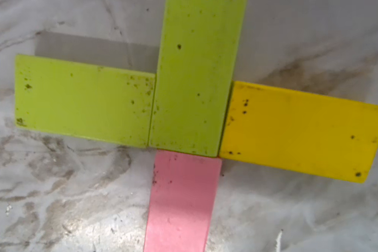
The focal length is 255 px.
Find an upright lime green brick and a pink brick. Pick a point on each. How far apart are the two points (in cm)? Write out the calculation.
Upright lime green brick: pixel (199, 70), depth ≈ 10.0 cm
Pink brick: pixel (180, 216), depth ≈ 11.5 cm
Offset across the image ≈ 5.7 cm
Depth offset = 11.5 − 10.0 = 1.5 cm
Total distance = √(offset across the image² + depth offset²) = √(5.7² + 1.5²) = 5.9 cm
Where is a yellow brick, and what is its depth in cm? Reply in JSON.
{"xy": [303, 131], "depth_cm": 10.2}
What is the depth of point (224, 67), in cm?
9.9
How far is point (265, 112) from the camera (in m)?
0.102
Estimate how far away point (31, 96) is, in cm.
10.9
